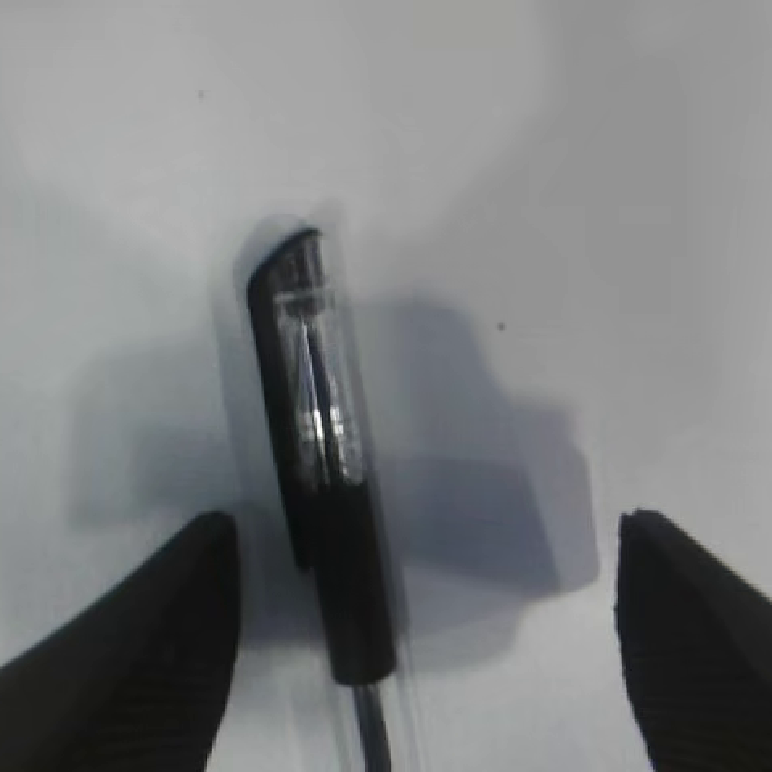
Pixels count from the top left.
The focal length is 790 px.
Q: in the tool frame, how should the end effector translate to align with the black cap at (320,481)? Left 0.6 inches, up 0.6 inches.
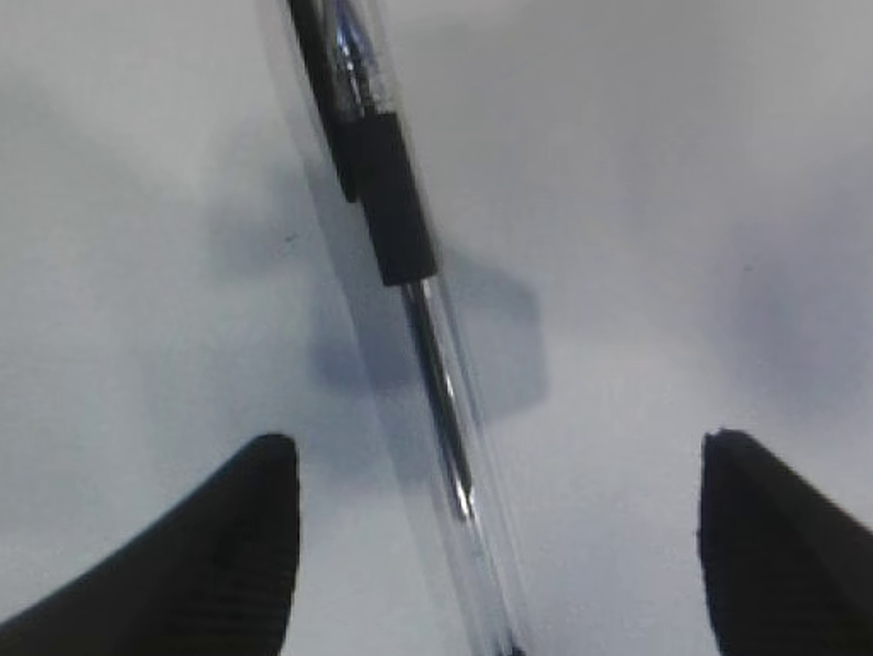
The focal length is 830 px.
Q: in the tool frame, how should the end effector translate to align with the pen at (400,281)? Left 0.7 inches, up 0.7 inches.
